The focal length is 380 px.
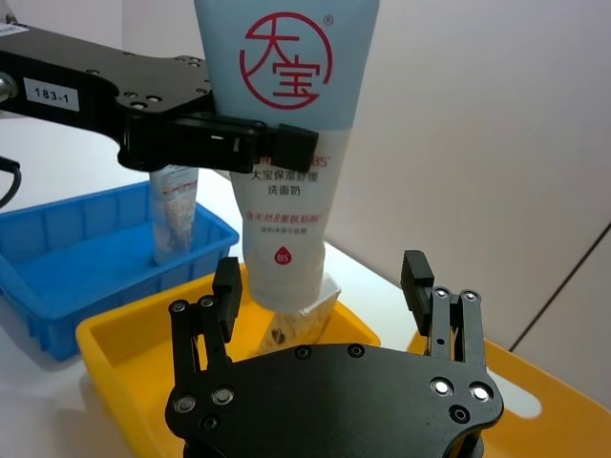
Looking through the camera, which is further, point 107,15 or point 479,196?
point 107,15

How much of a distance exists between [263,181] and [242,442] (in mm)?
100

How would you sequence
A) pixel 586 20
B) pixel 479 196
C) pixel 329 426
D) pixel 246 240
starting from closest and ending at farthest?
pixel 329 426 < pixel 246 240 < pixel 586 20 < pixel 479 196

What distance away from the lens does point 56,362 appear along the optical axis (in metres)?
0.36

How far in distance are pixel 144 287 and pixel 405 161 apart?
0.38 m

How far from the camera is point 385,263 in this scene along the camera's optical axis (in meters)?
0.62

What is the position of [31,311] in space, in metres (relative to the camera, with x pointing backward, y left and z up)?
(-0.323, 0.239, -0.073)

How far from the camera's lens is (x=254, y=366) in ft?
0.37

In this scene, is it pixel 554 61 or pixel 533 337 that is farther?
pixel 533 337

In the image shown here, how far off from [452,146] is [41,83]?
46.2cm

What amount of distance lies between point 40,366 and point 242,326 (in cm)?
20.3

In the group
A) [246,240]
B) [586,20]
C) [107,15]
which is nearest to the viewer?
[246,240]

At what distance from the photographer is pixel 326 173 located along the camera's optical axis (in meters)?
0.16

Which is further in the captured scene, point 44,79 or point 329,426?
point 44,79

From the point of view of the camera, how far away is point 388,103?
52.7 centimetres

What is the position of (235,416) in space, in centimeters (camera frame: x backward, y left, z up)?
(-9.9, 1.9, -5.0)

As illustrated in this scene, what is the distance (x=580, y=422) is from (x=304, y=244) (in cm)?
35.2

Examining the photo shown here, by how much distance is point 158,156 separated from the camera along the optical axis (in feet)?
0.45

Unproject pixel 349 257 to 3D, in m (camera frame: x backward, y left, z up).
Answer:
(-0.640, -0.073, -0.050)

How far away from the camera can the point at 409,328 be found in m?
0.53

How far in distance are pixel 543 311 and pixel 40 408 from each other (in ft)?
1.88

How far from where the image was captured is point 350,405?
100mm

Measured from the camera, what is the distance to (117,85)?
0.14 meters
